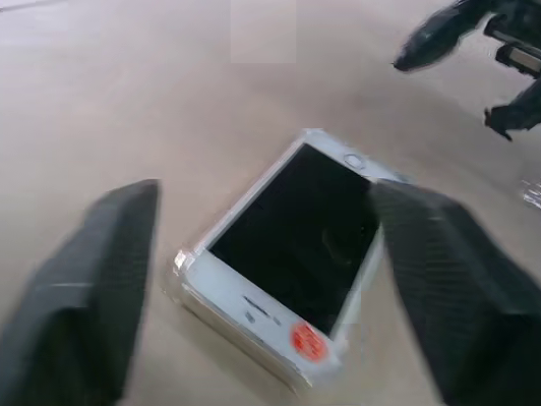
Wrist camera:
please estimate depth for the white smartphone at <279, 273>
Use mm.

About 139 millimeters.

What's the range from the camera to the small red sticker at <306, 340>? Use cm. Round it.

The depth is 12 centimeters.

